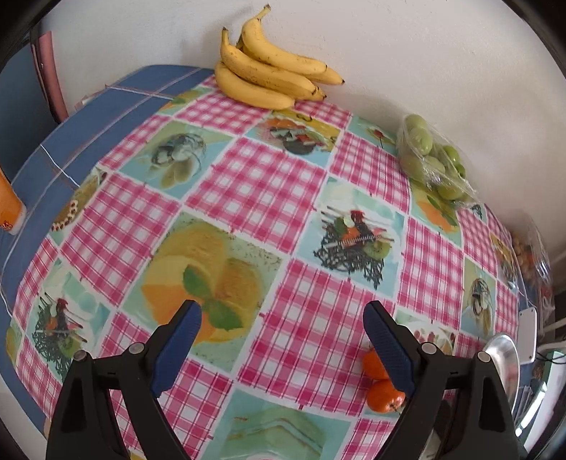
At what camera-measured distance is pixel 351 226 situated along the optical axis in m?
0.24

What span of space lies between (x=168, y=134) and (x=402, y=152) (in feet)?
1.16

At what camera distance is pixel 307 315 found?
18.7 centimetres

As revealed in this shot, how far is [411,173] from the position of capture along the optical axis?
29.6 centimetres

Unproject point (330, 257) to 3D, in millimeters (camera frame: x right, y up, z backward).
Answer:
(48, -28, -218)

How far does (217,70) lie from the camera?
0.31 meters

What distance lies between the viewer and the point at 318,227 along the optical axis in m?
0.23

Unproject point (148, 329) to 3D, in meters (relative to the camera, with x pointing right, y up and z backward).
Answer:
(-0.118, -0.085, -0.152)

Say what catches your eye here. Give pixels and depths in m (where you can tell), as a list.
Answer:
- orange cup [5, 204]
- tangerines [381, 386]: 0.141 m

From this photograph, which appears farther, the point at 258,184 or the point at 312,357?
the point at 258,184

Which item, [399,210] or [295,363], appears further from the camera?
[399,210]

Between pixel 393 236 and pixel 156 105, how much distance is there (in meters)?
0.43

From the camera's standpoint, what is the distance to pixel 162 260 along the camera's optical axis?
0.607 ft

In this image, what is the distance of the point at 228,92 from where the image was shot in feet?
1.03

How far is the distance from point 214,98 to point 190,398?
423mm

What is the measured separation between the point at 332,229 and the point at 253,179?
0.10 meters

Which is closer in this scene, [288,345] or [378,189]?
[288,345]

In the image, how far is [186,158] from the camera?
0.812 ft
